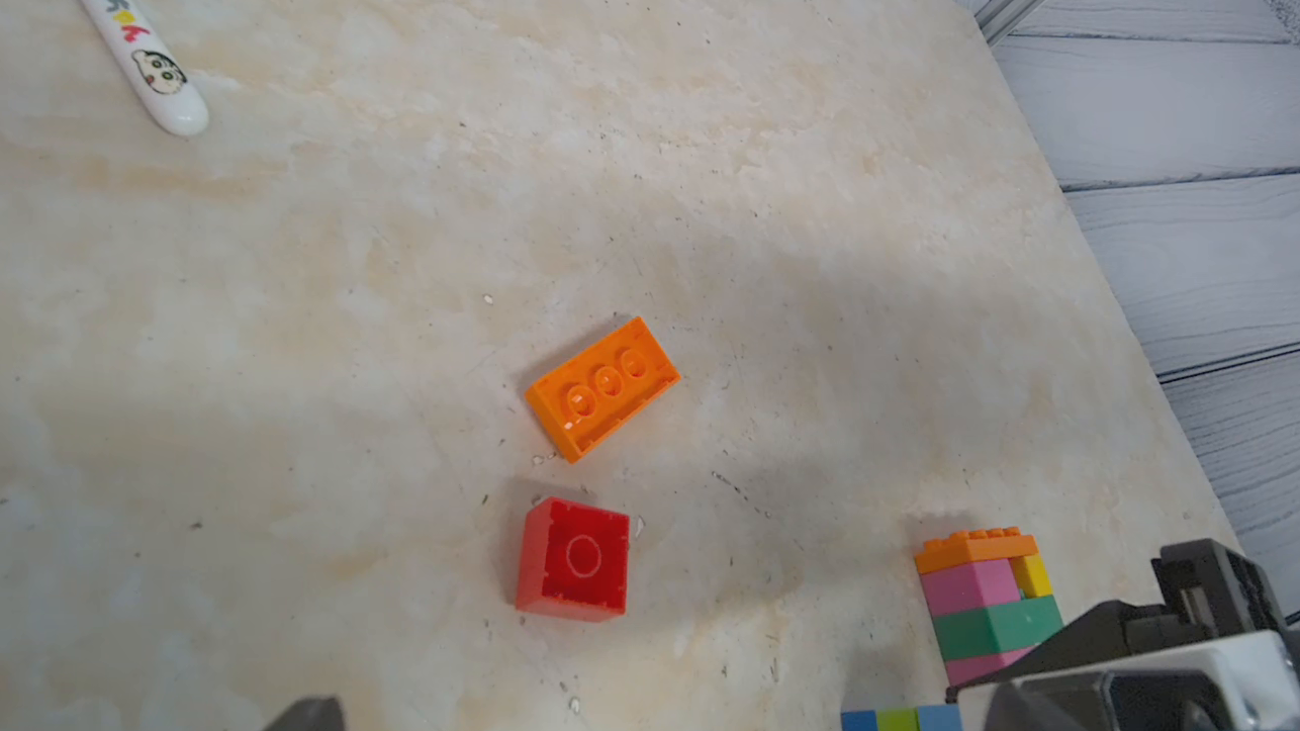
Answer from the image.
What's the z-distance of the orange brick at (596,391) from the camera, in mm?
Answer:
about 266 millimeters
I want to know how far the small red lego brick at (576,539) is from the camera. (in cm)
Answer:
about 22.6 centimeters
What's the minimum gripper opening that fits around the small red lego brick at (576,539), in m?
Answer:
about 0.035 meters
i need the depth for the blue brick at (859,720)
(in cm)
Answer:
about 27.2 centimeters
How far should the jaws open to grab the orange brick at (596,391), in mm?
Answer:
about 31 millimeters
